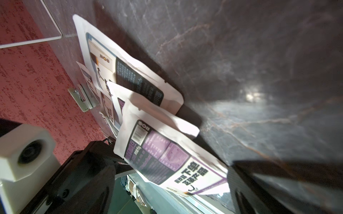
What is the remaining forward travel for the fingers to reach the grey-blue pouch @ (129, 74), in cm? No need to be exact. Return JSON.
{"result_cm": 5}

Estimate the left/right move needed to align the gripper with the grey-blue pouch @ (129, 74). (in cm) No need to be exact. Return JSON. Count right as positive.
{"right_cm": -4}

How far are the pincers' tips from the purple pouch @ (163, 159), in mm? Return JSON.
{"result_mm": 18}

